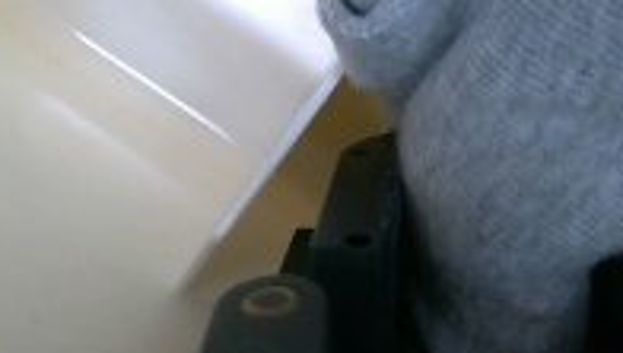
The estimated depth of the surface at 176,55 from the camera is 13.4 cm.
As for the surface at 131,189 and the surface at 239,30, the farther away is the surface at 239,30.
Of the surface at 147,249 and the surface at 157,62, the lower depth value goes to the surface at 147,249.
